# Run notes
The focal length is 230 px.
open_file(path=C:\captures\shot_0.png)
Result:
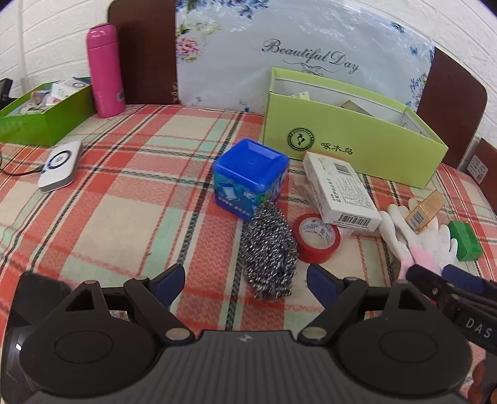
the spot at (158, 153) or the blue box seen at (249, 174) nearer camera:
The blue box seen at (249, 174).
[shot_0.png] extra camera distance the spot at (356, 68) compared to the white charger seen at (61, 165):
9 centimeters.
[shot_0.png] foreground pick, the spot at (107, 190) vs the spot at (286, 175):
The spot at (107, 190).
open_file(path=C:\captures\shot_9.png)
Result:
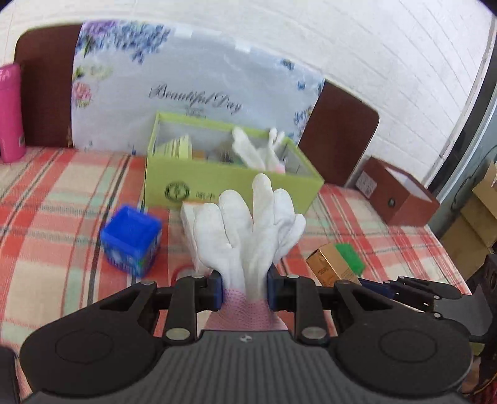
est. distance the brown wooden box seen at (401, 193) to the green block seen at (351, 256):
28 centimeters.
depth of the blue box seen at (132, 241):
21 centimeters.
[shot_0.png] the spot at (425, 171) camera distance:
27 centimeters.
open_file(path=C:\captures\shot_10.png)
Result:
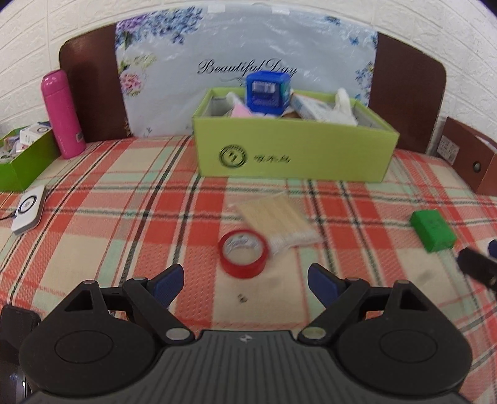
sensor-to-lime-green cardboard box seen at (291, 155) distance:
29 centimeters.
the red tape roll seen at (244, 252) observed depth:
21 centimeters.
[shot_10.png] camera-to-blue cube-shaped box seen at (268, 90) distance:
28 centimeters.
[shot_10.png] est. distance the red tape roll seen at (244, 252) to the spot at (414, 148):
50 centimeters.
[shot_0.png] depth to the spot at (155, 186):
25 centimeters.
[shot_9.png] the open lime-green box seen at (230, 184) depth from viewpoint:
33 centimeters.
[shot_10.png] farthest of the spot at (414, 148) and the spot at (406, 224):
The spot at (414, 148).
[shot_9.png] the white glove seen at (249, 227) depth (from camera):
14 centimeters.
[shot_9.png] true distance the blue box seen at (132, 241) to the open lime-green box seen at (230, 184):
16 centimeters.
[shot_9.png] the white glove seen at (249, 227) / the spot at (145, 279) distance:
17 centimeters.
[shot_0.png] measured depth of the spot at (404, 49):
27 centimeters.
